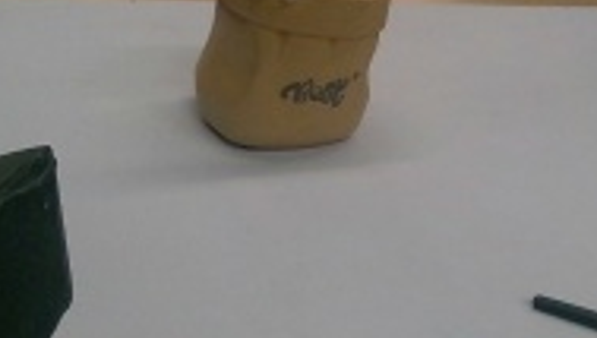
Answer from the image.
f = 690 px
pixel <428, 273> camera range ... 26 centimeters.
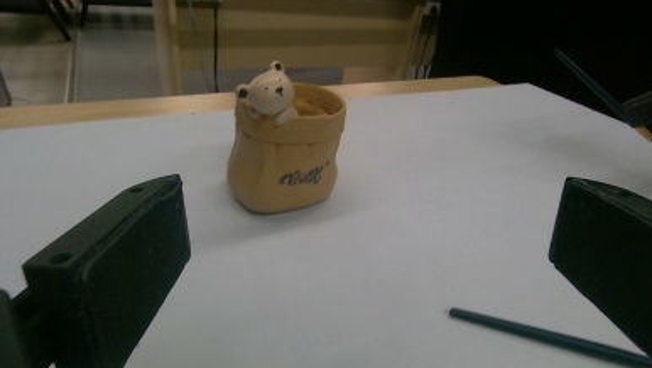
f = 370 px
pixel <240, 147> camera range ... 25 centimeters.
